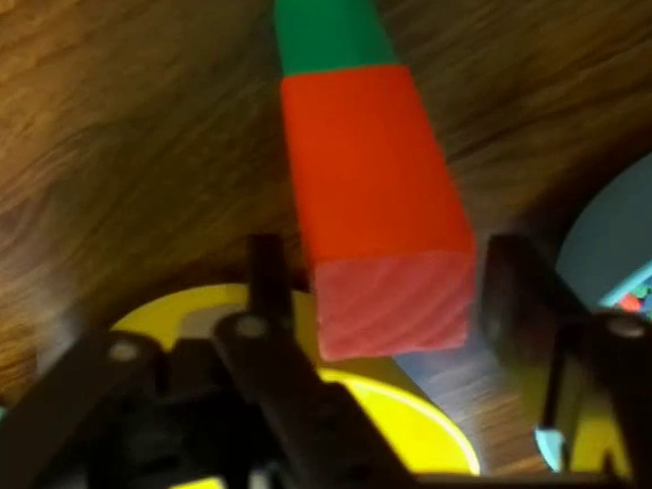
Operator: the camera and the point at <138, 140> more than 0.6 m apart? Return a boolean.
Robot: false
